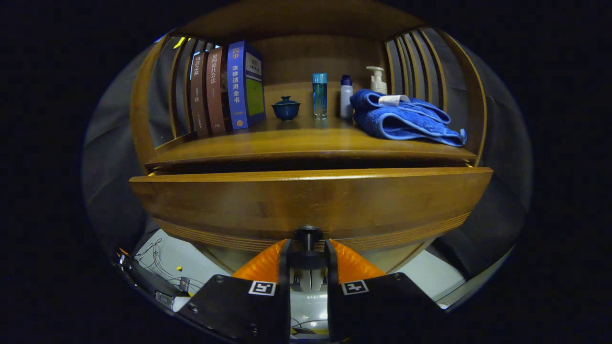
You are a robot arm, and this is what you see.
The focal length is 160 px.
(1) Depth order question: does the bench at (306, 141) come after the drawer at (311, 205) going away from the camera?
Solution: yes
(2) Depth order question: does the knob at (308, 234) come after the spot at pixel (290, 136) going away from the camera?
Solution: no
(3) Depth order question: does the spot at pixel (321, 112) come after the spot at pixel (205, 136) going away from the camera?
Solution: yes
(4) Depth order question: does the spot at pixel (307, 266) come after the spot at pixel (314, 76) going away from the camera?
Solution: no
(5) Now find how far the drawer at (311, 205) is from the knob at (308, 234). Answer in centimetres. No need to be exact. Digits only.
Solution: 3
